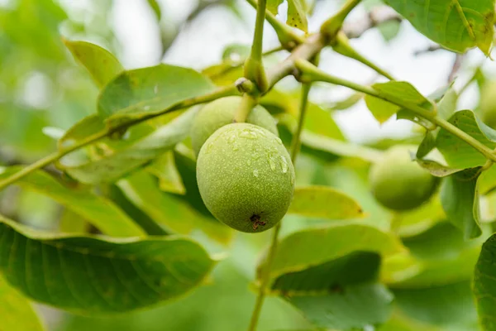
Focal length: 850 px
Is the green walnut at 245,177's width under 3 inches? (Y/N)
Y
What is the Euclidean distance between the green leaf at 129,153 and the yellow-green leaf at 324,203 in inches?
4.6
